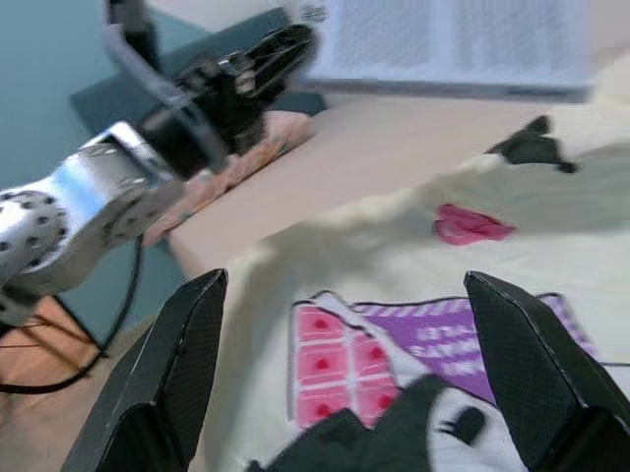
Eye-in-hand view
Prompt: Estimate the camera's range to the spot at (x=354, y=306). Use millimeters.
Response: 272 millimeters, roughly.

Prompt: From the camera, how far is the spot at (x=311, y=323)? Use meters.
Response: Around 0.267 meters.

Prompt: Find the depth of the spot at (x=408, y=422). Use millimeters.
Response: The camera is 203 millimeters from the spot at (x=408, y=422).

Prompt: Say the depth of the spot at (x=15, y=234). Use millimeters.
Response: It's about 187 millimeters away.

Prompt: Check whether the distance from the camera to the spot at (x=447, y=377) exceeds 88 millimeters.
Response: yes

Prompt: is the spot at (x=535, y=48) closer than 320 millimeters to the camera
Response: yes

